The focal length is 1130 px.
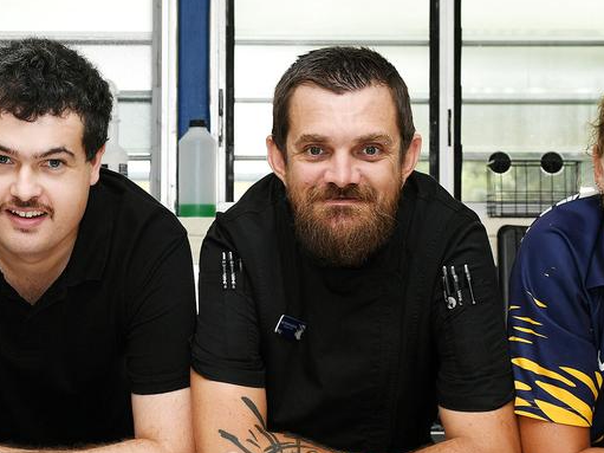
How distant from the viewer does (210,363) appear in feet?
5.73

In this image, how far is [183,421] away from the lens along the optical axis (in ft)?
5.73

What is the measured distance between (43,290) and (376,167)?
0.57m

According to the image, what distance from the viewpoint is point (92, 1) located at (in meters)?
4.25

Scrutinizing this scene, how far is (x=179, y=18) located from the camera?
422 cm

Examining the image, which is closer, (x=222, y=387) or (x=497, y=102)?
(x=222, y=387)

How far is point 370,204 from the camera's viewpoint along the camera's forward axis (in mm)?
1763

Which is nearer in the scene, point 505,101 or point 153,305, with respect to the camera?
point 153,305

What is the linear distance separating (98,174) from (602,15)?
3035mm

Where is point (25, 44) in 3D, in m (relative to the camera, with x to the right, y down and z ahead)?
(-0.45, -0.29, 1.81)

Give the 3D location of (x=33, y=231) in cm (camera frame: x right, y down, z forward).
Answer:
(-41, 1, 170)

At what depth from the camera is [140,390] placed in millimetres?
1758

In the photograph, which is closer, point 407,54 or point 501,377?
point 501,377

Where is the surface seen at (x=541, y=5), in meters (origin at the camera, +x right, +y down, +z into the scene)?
(0.90, -0.83, 4.40)

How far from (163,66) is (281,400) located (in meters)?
2.59

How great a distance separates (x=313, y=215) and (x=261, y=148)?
8.53 feet

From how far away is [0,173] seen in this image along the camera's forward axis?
1.70 meters

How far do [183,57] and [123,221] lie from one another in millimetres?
2431

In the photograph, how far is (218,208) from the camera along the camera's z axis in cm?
410

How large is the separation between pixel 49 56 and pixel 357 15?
8.90 feet

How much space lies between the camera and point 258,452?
1.68 metres
